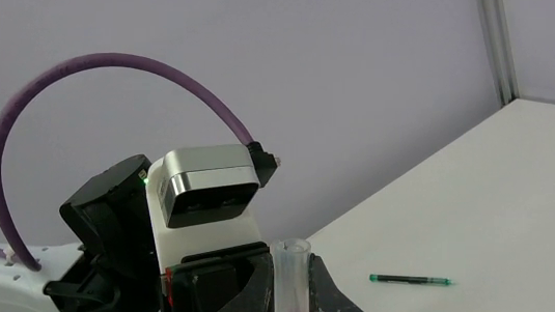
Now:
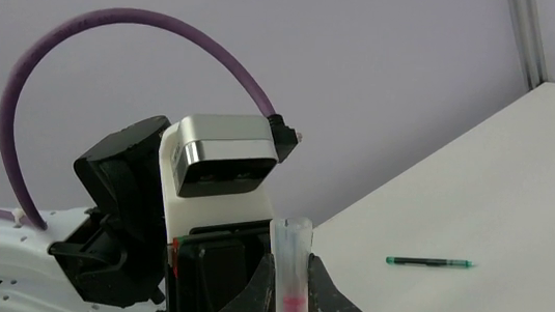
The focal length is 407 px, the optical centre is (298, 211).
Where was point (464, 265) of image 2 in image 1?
[444, 283]
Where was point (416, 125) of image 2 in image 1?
[395, 141]
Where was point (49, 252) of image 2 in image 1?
[44, 292]
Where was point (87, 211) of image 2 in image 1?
[81, 248]
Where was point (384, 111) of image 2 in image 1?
[364, 128]
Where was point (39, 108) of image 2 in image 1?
[21, 132]
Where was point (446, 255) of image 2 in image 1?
[426, 273]
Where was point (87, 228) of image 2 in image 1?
[82, 265]
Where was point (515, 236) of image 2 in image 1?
[491, 254]
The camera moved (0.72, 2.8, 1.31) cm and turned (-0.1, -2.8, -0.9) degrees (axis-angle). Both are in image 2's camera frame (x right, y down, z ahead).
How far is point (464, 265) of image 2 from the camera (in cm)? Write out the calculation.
Match in image 1: (444, 283)
Lens distortion: small
With the camera's turn undone = (444, 283) rotated by (0.1, 2.8, 0.9) degrees = (466, 286)
Disparity in y = 286 - 265 = 21 px
Pixels from centre = 286 - 211 = 75 px
Depth = (focal length * move down - pixels from centre * move ahead) / disparity = (407 * 2.8 - 75 * 1.31) / 21 = (1139.6 - 98.25) / 21 = 1041.35 / 21 = 49.6 cm
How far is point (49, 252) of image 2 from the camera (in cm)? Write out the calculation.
Match in image 1: (44, 292)
Lens distortion: small
With the camera's turn undone = (44, 292) rotated by (0.1, 2.8, 0.9) degrees = (70, 285)
Disparity in y = 285 - 252 = 33 px
Pixels from centre = 285 - 211 = 74 px
Depth = (focal length * move down - pixels from centre * move ahead) / disparity = (407 * 2.8 - 74 * 1.31) / 33 = (1139.6 - 96.94) / 33 = 1042.66 / 33 = 31.6 cm
